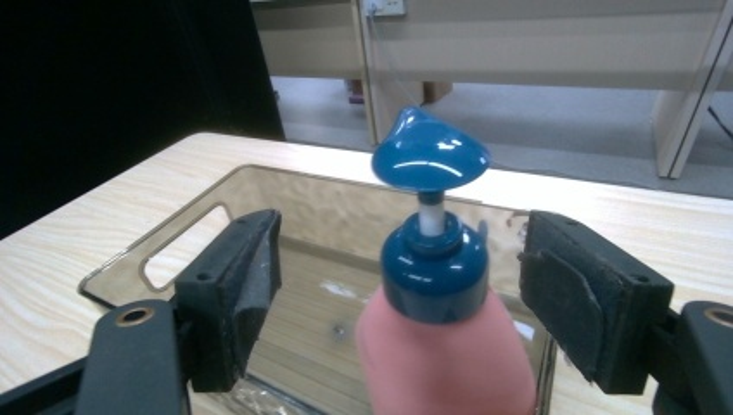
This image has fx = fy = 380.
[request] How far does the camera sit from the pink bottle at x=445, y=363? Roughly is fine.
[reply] 0.13 m
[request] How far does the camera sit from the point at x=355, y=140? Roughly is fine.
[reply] 1.95 m
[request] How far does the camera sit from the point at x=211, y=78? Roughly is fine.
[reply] 1.35 m
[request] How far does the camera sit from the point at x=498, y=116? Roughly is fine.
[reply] 2.00 m
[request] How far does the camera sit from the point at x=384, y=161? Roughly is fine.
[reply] 0.11 m
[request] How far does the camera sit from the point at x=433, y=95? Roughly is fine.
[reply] 2.19 m
